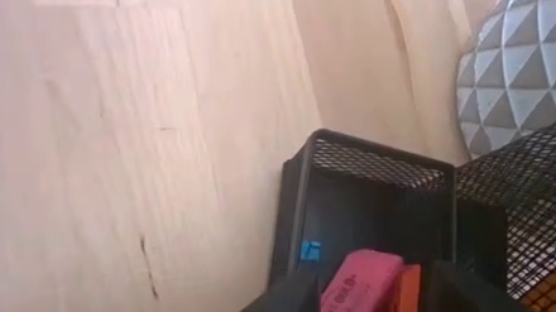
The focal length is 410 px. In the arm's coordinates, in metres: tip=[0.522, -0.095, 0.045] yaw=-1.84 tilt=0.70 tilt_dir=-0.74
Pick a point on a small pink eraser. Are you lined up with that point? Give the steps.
Small pink eraser: at (369, 272)
Spot straight below the gripper: (317, 296)
Gap right in the picture ≈ 0.018 m
Gap up in the picture ≈ 0.008 m
Picture right, in the arm's axes = (cos(yaw), sin(yaw)) = (cos(-1.84), sin(-1.84)) = (-0.266, -0.964)
Picture up, in the arm's axes = (-sin(yaw), cos(yaw)) = (0.964, -0.266)
Move = gap right × picture right + gap up × picture up = 0.018 × (-0.266, -0.964) + 0.008 × (0.964, -0.266) = (0.003, -0.019) m
New position = tip + move = (0.522, -0.095) + (0.003, -0.019) = (0.525, -0.114) m
Length of the move = √(0.003² + (-0.019)²) = 0.019 m
Lined up (within 0.02 m)? 0.019 < 0.02, so yes
